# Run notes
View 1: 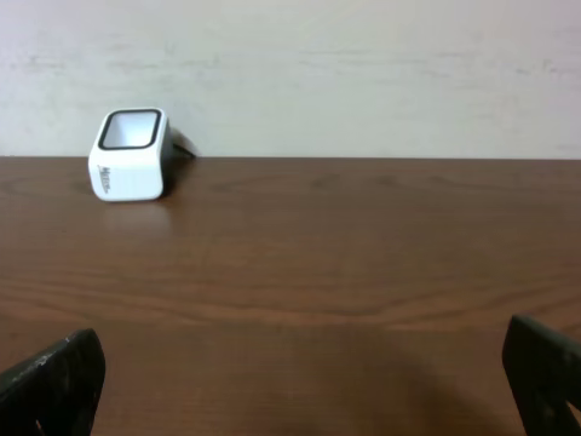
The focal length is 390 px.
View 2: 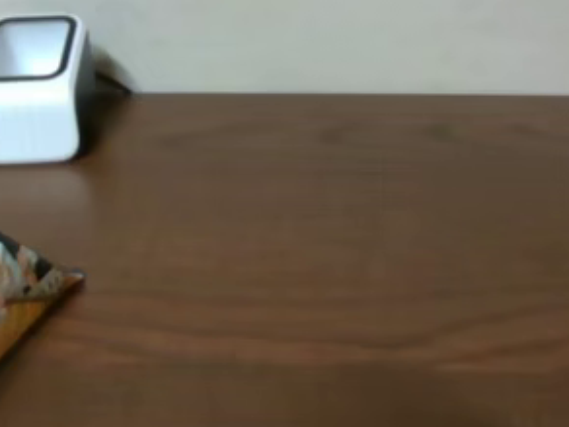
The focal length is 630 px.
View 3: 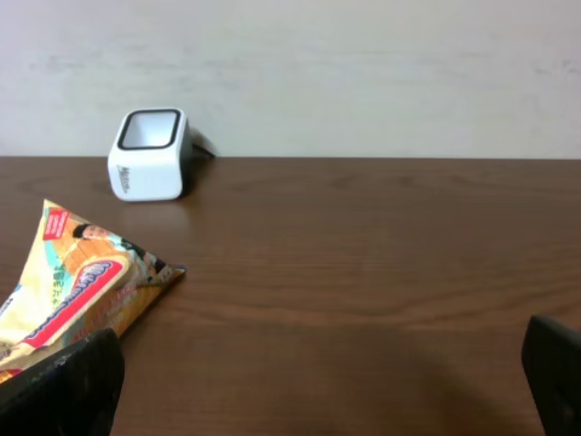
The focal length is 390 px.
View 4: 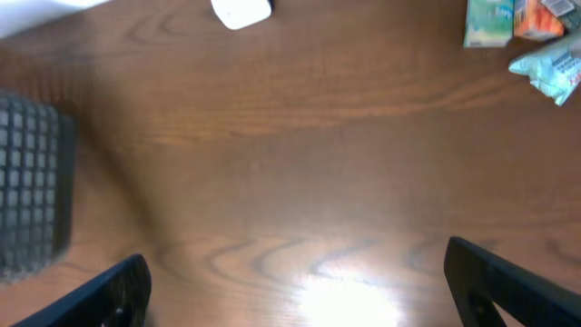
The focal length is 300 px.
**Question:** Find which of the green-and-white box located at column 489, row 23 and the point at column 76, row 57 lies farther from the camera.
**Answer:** point at column 76, row 57

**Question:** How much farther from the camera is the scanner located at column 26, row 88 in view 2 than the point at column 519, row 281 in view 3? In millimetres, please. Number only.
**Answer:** 123

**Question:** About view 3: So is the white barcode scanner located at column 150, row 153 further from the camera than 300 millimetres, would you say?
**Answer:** Yes

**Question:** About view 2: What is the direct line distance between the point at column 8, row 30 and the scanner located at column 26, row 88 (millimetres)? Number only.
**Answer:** 84

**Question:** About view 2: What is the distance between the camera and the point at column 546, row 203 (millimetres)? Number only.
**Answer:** 433

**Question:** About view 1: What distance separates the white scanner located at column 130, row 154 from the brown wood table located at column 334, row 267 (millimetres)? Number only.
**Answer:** 278

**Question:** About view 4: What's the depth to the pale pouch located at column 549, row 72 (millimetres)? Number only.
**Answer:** 356

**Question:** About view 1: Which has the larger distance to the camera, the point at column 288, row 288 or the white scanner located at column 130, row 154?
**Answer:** white scanner located at column 130, row 154

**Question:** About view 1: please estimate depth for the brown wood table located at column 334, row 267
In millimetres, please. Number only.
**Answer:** 378

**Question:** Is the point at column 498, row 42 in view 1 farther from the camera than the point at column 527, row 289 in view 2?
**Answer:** Yes

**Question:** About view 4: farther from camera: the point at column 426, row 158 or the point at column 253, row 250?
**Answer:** point at column 253, row 250

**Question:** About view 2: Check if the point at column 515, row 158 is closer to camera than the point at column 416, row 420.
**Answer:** No

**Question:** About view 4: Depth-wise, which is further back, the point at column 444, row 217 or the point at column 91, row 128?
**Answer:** point at column 91, row 128

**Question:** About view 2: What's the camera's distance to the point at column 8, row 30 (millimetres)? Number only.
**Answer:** 514

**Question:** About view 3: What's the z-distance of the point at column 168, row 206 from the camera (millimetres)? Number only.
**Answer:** 497

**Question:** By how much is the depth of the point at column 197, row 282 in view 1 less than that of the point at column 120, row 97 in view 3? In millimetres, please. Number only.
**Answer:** 224

